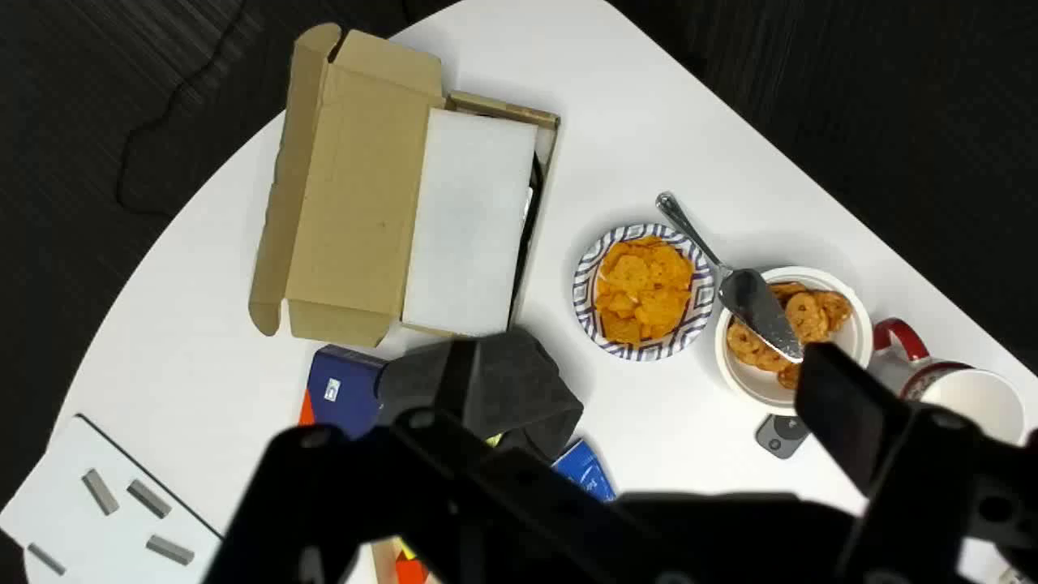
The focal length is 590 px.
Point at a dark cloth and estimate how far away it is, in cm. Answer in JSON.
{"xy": [486, 390], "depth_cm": 64.0}
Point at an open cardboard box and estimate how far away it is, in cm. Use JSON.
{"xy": [362, 195], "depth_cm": 62.3}
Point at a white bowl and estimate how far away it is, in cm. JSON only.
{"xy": [727, 356], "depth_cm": 63.2}
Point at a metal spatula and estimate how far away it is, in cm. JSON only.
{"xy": [753, 304], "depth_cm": 59.2}
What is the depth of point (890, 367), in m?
0.612
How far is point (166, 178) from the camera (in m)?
1.453
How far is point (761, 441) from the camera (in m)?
0.658
